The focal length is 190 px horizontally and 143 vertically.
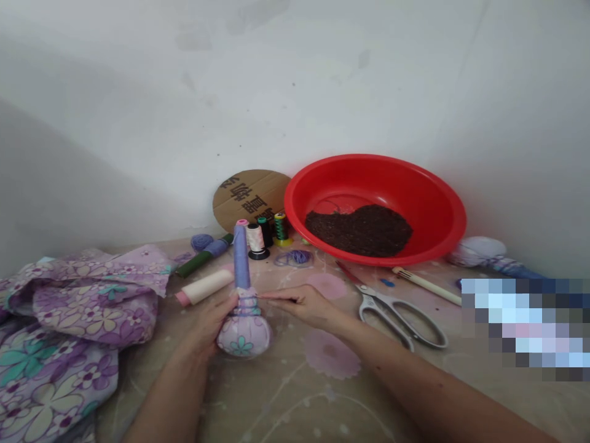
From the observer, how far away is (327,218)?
61.3cm

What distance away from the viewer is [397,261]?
45.5 centimetres

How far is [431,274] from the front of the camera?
1.595ft

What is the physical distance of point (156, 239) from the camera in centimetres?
55.4

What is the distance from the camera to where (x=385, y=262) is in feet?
1.47

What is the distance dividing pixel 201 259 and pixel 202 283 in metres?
0.11

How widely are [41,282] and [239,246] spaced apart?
366 millimetres

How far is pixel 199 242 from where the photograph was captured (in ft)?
1.71

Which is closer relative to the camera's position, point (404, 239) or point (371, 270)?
point (371, 270)

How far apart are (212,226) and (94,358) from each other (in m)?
0.48

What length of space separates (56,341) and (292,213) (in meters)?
0.50

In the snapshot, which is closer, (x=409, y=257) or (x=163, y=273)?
(x=163, y=273)

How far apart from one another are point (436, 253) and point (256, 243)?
1.283ft

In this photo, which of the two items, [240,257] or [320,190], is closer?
[240,257]

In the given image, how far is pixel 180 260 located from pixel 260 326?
0.37 meters

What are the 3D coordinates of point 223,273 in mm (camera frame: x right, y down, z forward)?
(-163, 157, 415)

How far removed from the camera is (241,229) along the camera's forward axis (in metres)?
0.39

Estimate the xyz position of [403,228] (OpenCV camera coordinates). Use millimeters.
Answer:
(282, 25, 605)

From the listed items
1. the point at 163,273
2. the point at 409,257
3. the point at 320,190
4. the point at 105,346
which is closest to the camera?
the point at 105,346

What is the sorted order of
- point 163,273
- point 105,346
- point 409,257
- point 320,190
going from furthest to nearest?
point 320,190
point 409,257
point 163,273
point 105,346

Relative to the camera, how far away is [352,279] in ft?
1.50

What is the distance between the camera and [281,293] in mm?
302

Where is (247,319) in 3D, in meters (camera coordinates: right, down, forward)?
(-0.071, 0.191, 0.274)
